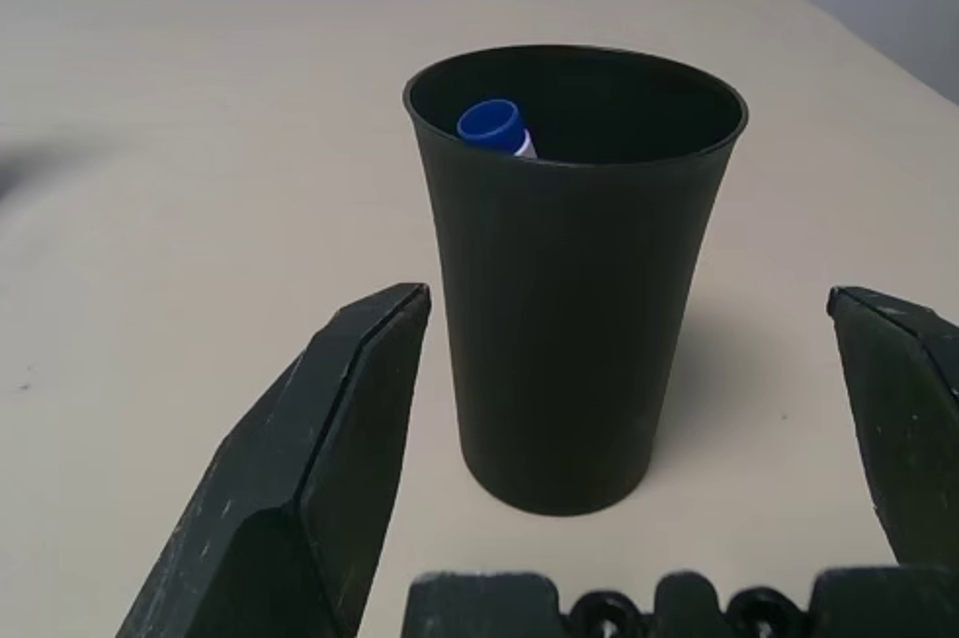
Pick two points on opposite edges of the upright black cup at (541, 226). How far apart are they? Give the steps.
True size ≈ 13.1 cm
Edge pixels: (471, 471), (593, 47)
Size in the image = √((593 − 471)² + (471 − 47)²) = 441 px
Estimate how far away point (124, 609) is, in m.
0.190
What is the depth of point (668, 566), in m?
0.209
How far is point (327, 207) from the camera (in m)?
0.375
